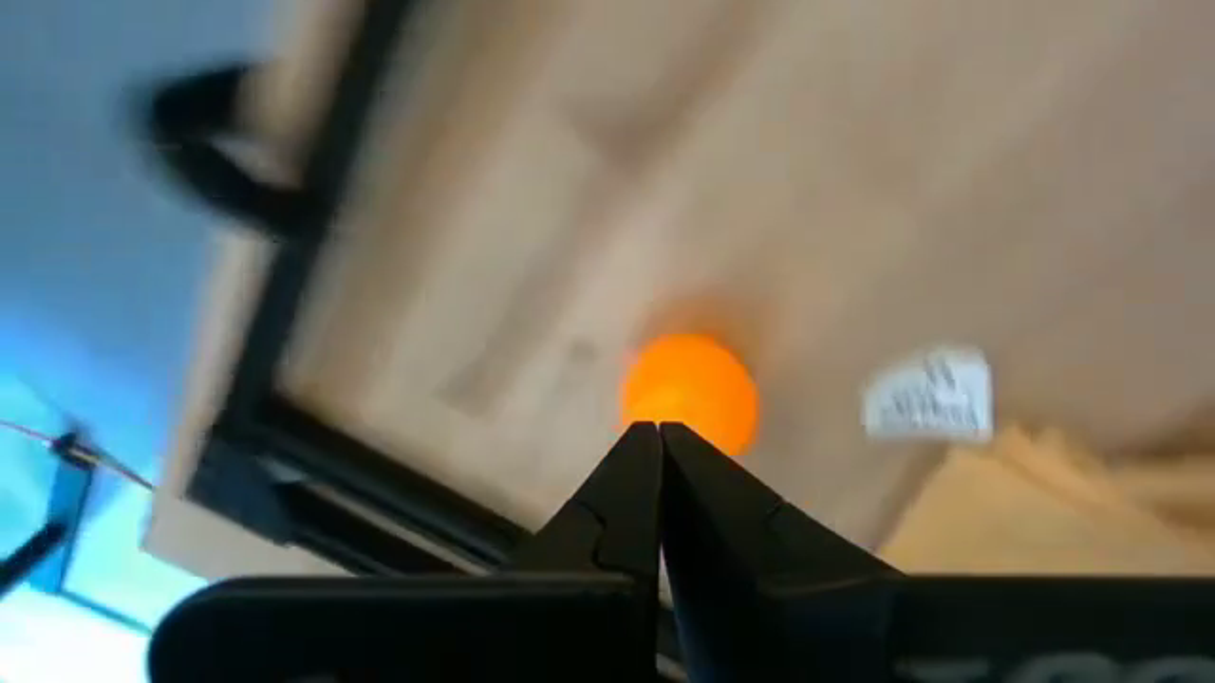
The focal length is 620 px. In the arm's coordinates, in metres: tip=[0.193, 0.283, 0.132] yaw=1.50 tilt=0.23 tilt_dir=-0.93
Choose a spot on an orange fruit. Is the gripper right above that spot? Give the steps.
Orange fruit: pixel (691, 389)
Where the gripper would land: (704, 224)
Gap right in the picture ≈ 0.000 m
Gap up in the picture ≈ -0.052 m
Picture right, in the arm's axes = (cos(yaw), sin(yaw)) = (cos(1.50), sin(1.50)) = (0.071, 0.997)
Picture up, in the arm's axes = (-sin(yaw), cos(yaw)) = (-0.997, 0.071)
Move = gap right · picture right + gap up · picture up = 0.000 · (0.071, 0.997) + (-0.052) · (-0.997, 0.071) = (0.052, -0.004) m
Goal = tip + move = (0.193, 0.283) + (0.052, -0.004) = (0.245, 0.279) m
Distance to move = √(0.052² + (-0.004)²) = 0.052 m
Lined up (within 0.02 m)? 0.052 ≥ 0.02, so no
